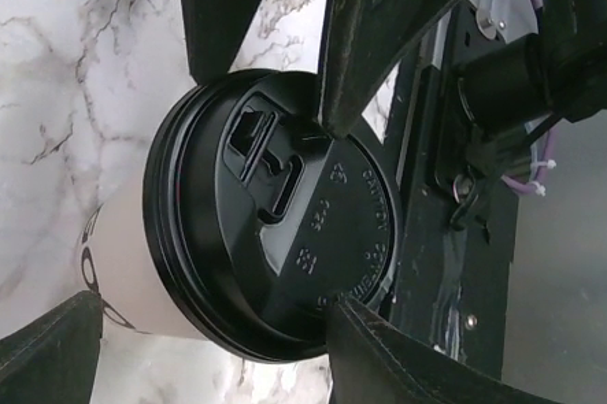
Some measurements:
Question: how far forward must the claw go to be level with the black lid
(in cm) Return JSON.
Answer: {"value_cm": 1.8}

Question: Tell me the sideways offset of the black lid relative to the end effector. (in cm) Return JSON. Positive means right.
Answer: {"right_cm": 1.7}

